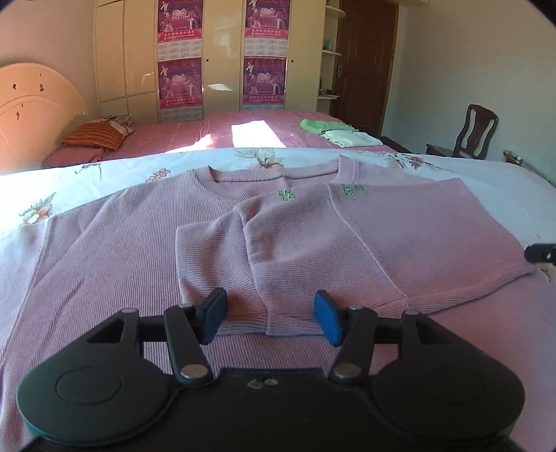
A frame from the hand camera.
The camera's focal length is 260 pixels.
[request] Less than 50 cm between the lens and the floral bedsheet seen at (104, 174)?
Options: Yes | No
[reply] Yes
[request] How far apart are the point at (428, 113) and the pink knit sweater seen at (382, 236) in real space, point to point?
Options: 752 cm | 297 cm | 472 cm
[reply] 297 cm
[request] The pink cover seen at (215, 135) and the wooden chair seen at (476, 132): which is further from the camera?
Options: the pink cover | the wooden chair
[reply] the wooden chair
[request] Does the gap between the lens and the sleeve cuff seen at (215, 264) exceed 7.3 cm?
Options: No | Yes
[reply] Yes
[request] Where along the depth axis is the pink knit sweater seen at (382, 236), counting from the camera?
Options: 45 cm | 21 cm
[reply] 21 cm
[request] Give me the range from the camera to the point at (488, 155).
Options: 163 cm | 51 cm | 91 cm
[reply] 163 cm
